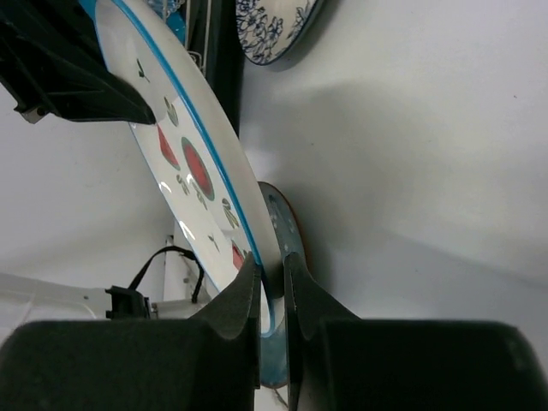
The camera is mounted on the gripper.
Along the approach vector, what's the offset from the TCP to the blue-floral plate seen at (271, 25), in cm? Use a full sentence. The along-axis distance from the fingertips to the blue-floral plate works out to 32.0 cm.
Side offset from my fingertips to the blue-floral plate, in cm? Use a full sentence. Centering the tool tip on the blue-floral plate calls for a sideways translation of 0.4 cm to the left.
